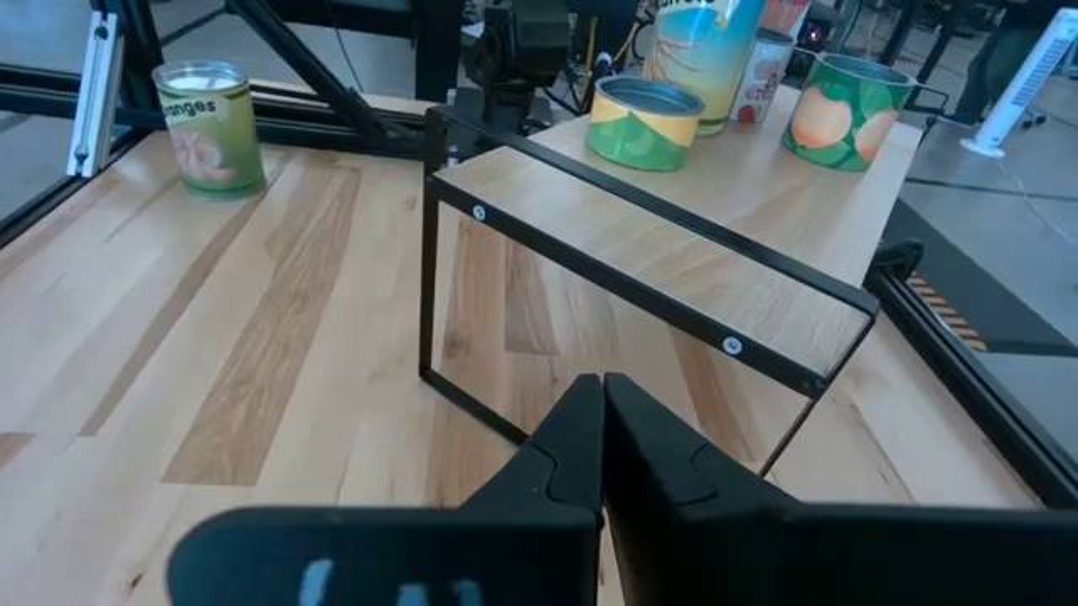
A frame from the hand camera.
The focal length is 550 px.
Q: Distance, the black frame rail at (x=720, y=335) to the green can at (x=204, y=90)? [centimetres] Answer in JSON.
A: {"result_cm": 43.8}
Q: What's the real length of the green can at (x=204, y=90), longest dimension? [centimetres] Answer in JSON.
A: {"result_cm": 11.3}
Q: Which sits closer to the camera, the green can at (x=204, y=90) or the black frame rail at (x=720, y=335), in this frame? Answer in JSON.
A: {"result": "black frame rail"}
